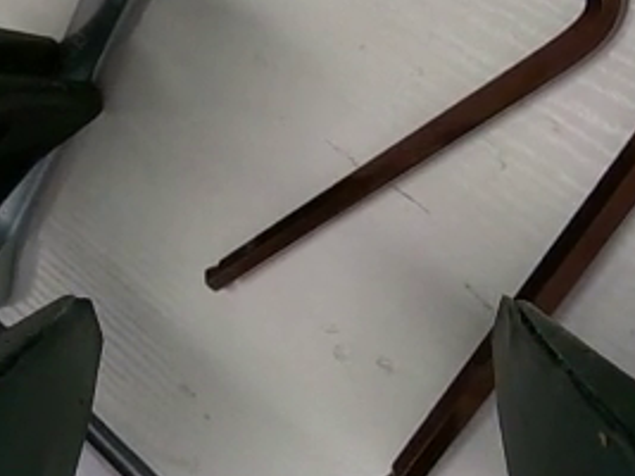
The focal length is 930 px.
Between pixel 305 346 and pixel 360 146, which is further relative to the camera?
pixel 305 346

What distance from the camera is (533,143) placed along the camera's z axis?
23.0 cm

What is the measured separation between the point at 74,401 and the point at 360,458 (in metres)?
0.163

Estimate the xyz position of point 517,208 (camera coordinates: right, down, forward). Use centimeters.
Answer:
(5.1, -0.8, 23.7)

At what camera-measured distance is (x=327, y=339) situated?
0.285 metres

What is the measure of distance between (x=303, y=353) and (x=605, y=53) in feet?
0.433

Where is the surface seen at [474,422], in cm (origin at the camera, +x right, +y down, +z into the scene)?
(4.4, 5.1, 26.1)

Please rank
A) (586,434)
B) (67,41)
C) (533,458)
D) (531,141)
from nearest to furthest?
(586,434)
(533,458)
(531,141)
(67,41)

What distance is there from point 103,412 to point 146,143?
0.113 metres

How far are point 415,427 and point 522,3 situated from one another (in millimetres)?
125

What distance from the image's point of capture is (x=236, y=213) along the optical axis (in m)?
0.293

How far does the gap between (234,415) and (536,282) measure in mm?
127

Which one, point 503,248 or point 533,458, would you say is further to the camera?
point 503,248

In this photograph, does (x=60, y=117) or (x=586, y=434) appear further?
(x=60, y=117)

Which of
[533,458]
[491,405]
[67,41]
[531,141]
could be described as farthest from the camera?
[67,41]

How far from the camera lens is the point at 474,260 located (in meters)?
0.248

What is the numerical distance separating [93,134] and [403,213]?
0.409 ft

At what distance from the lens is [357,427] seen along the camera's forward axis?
11.29 inches

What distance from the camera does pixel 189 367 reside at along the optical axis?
32.5 cm

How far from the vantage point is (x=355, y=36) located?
0.826 ft

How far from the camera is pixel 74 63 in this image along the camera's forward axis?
1.017 ft

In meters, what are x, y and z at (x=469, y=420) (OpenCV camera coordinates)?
(0.042, 0.050, 0.259)

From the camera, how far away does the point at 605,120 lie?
0.218 m
